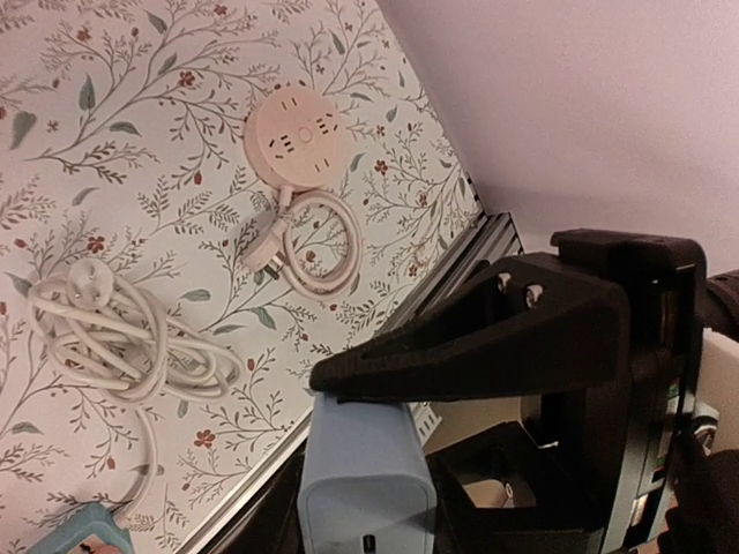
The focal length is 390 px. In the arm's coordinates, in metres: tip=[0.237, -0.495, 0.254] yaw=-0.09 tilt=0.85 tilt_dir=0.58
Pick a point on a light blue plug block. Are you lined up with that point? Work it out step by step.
Light blue plug block: at (367, 485)
Going straight down, the gripper lands at: (171, 359)
Error right in the picture ~ -0.017 m (measured parallel to the ground, though from here the point appears right of the landing spot)
Error up in the picture ~ 0.010 m (measured parallel to the ground, though from here the point appears below the landing spot)
Picture right, in the arm's axes = (cos(yaw), sin(yaw)) = (cos(-0.09), sin(-0.09)) = (0.996, -0.090)
Picture up, in the arm's axes = (-sin(yaw), cos(yaw)) = (0.090, 0.996)
Move = error right * picture right + error up * picture up = -0.017 * (0.996, -0.090) + 0.010 * (0.090, 0.996) = (-0.016, 0.011) m
Goal = tip + move = (0.237, -0.495) + (-0.016, 0.011) = (0.221, -0.484) m
Length of the move = sqrt((-0.016)**2 + 0.011**2) = 0.019 m
Lined up (within 0.02 m)? 0.019 < 0.02, so yes
